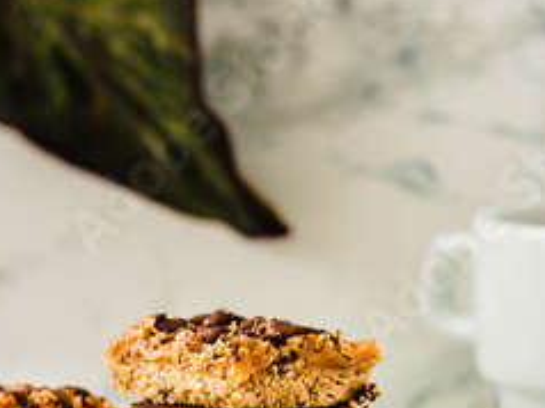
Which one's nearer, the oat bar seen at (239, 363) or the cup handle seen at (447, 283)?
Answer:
Going with the oat bar.
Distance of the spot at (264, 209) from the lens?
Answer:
71.4 cm, roughly.
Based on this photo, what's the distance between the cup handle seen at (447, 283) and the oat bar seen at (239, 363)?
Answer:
14.7 cm or so.
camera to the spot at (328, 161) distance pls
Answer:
I'd estimate 71.5 cm.
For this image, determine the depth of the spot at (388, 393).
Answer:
Somewhere near 73.0 cm.
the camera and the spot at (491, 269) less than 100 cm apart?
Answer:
yes
